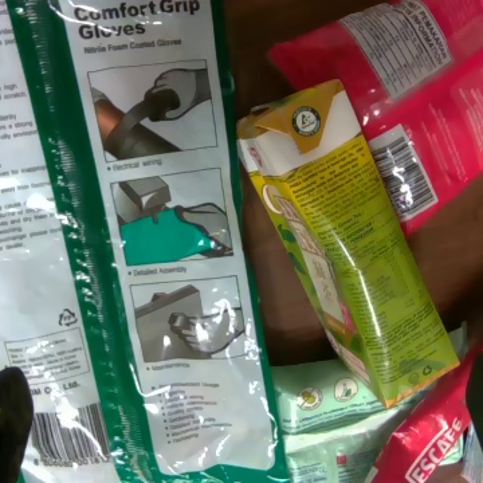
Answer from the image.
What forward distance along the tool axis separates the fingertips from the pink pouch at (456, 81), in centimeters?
13

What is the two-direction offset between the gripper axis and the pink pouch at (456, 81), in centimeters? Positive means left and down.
-9, -6

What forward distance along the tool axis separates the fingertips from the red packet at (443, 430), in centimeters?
9

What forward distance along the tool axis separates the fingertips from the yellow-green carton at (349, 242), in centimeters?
8

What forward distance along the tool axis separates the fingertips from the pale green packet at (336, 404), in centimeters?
9

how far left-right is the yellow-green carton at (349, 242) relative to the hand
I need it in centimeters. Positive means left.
-4

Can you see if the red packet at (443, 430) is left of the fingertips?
No

